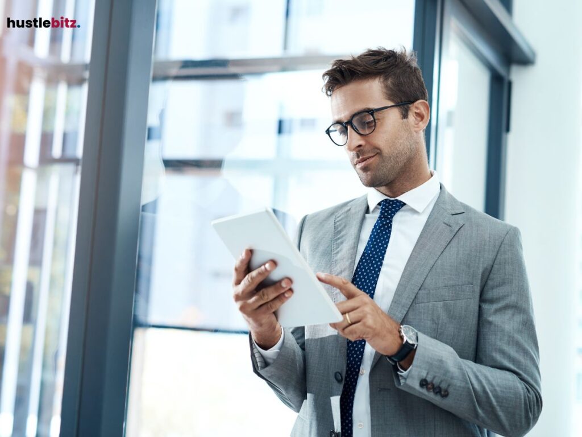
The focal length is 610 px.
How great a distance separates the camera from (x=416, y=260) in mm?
1410

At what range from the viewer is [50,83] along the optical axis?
4.31 ft

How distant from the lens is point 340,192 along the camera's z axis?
207 cm

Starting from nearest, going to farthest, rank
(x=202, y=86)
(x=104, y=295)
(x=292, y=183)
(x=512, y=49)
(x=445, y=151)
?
(x=104, y=295) < (x=202, y=86) < (x=292, y=183) < (x=445, y=151) < (x=512, y=49)

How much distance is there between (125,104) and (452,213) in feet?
2.63

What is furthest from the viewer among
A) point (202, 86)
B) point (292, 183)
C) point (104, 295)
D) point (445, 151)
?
point (445, 151)

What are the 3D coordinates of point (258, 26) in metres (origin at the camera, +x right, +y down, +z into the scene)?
(-0.09, -0.56, 1.78)

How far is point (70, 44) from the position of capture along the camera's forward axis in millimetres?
1345

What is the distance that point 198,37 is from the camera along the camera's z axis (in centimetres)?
159

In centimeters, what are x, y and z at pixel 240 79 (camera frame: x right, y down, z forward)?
(-14, -39, 173)

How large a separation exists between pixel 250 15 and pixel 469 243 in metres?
0.90

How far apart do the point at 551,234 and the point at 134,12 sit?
2.80 m

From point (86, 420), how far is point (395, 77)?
1080 mm

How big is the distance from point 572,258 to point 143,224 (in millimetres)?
2717

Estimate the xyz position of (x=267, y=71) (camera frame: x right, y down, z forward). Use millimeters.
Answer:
(-68, -437, 1816)

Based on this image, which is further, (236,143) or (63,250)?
(236,143)

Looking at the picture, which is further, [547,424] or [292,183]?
[547,424]

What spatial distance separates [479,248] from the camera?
141cm

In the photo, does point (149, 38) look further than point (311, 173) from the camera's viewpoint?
No

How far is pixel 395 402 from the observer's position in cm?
135

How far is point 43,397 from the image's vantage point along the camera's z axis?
4.25 feet

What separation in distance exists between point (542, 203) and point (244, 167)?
2.29m

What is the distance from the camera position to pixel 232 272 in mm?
1715
